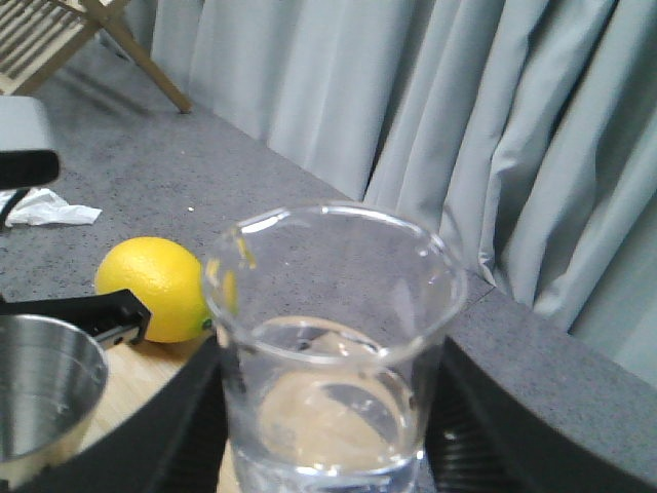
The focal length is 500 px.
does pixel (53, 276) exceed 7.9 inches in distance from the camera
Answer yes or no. yes
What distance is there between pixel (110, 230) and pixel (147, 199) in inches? The 3D distance between pixel (110, 230) and pixel (147, 199) comes to 2.9 inches.
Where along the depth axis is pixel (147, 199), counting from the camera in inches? The range from the camera to pixel (147, 199) is 21.2 inches.
